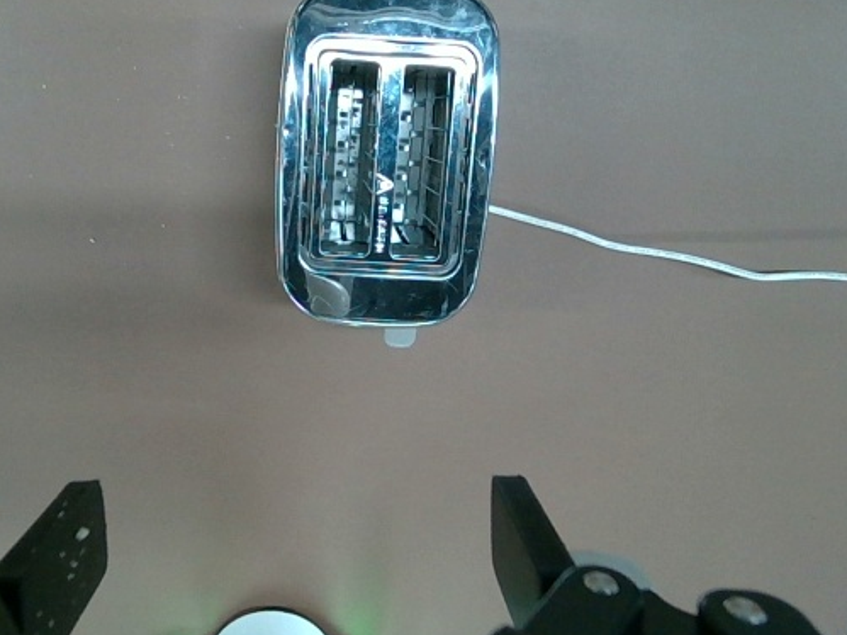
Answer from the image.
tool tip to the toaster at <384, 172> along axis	32.7 cm.
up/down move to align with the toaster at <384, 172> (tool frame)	7.9 cm up.
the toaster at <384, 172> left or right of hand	Right.
